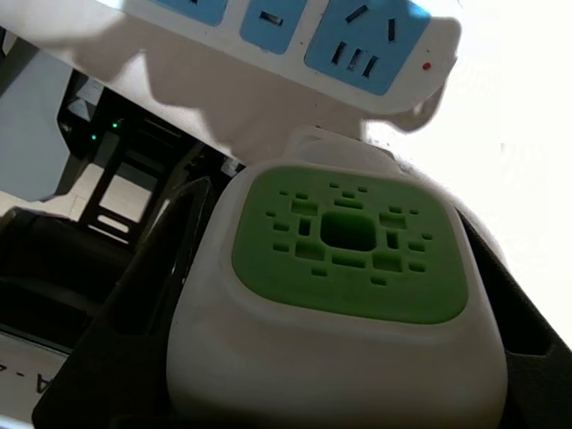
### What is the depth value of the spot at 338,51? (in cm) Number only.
18.4

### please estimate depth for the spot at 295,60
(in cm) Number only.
18.7

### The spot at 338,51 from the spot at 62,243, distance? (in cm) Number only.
32.7

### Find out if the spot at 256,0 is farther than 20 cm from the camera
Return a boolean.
false

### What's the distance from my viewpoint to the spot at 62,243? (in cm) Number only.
40.8

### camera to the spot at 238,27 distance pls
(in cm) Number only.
17.8

